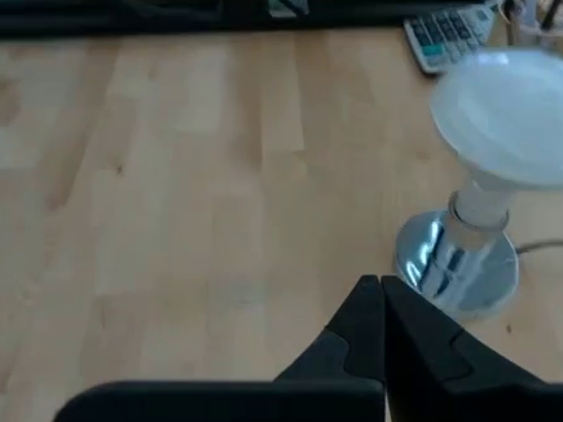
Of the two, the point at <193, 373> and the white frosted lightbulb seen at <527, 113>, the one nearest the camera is the white frosted lightbulb seen at <527, 113>.
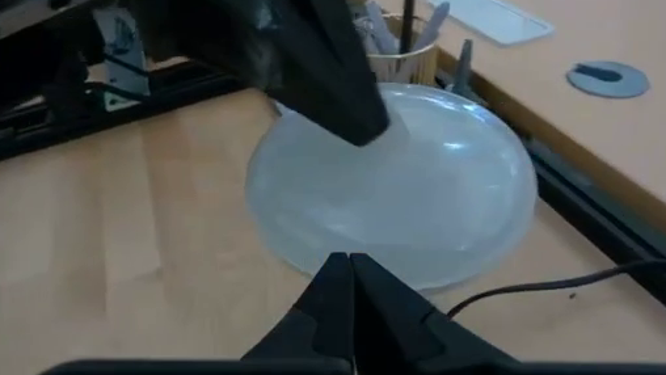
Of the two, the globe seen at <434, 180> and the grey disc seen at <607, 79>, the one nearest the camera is the globe.
